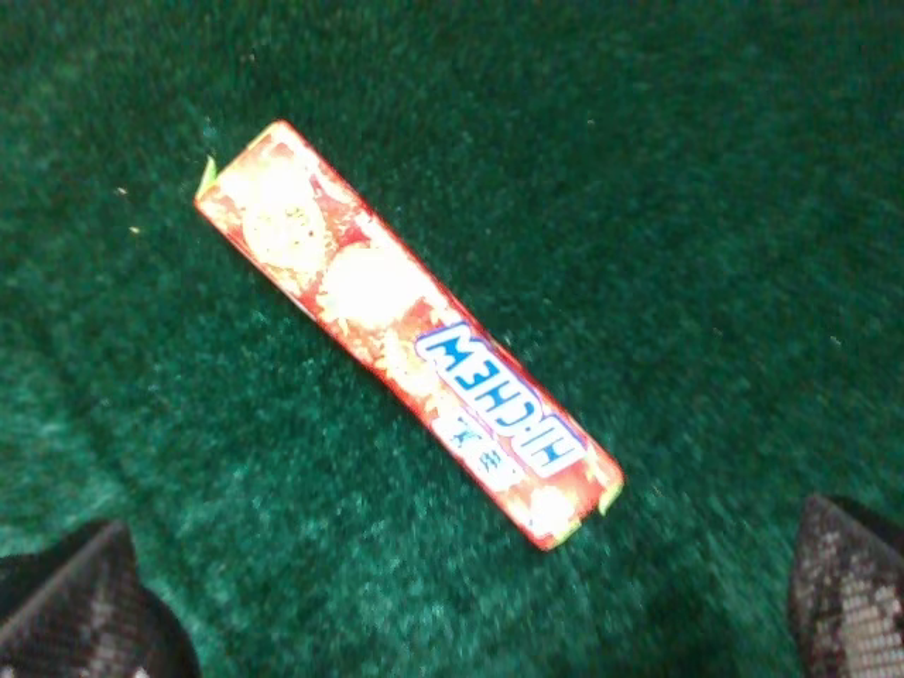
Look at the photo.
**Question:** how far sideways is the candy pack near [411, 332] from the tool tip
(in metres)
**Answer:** left 0.010 metres

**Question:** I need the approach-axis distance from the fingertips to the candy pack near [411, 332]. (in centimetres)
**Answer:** about 9.5 centimetres

